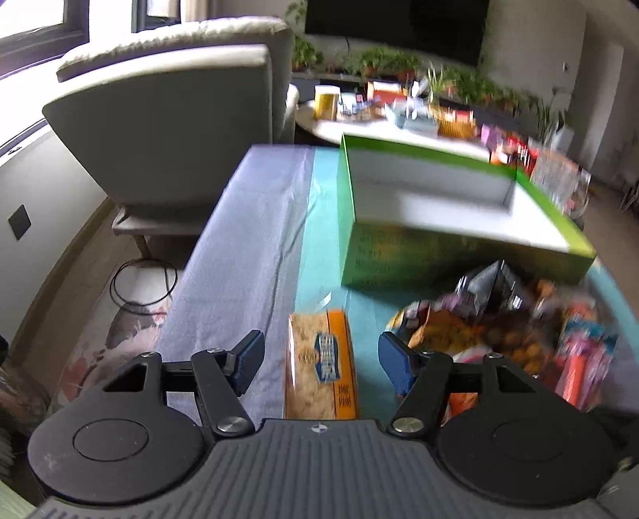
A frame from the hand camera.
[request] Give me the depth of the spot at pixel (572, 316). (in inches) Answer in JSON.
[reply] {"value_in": 7.3}
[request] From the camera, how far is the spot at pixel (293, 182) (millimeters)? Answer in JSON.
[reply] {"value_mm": 367}
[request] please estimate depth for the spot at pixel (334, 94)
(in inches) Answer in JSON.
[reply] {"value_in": 33.9}
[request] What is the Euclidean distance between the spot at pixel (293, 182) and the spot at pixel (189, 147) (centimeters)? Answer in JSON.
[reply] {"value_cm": 38.3}
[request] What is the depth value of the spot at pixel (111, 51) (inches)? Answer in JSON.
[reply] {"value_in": 14.9}
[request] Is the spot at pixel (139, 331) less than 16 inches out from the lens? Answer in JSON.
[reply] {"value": false}
